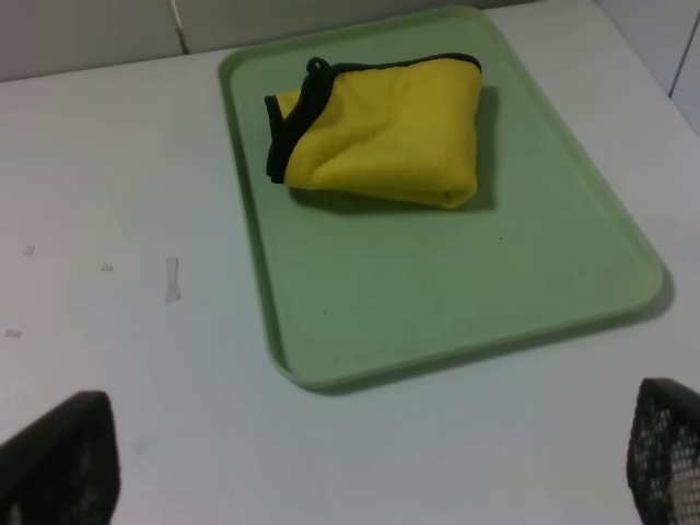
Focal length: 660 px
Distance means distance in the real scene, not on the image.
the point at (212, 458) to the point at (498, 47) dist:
44.1 centimetres
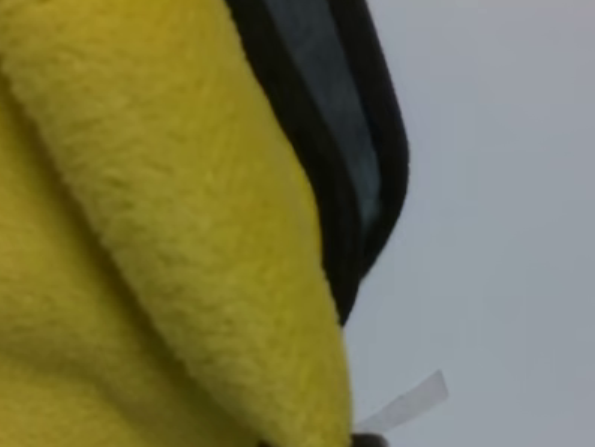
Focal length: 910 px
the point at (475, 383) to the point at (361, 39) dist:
9.3 centimetres
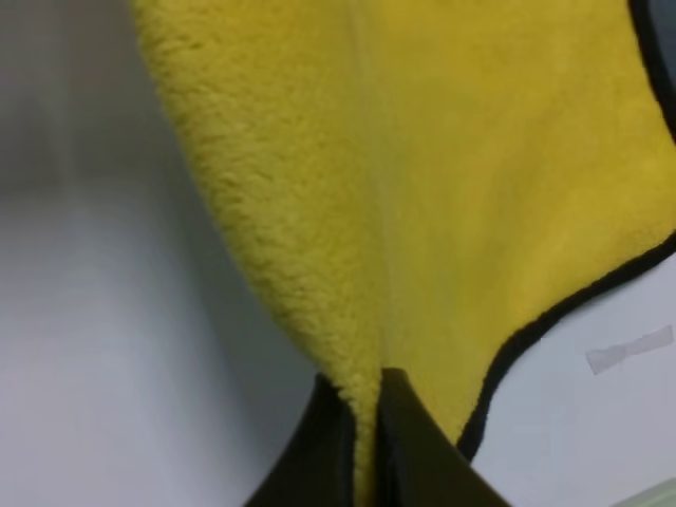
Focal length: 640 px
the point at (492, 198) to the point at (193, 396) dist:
13.9 centimetres
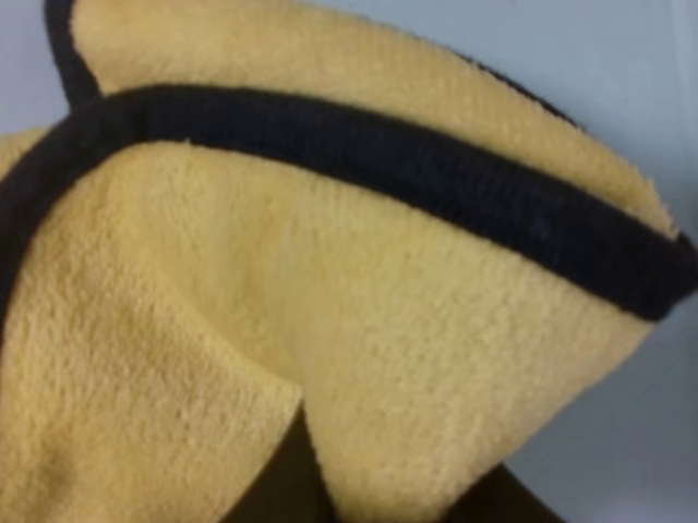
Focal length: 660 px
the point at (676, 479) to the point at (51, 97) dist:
19.9 centimetres
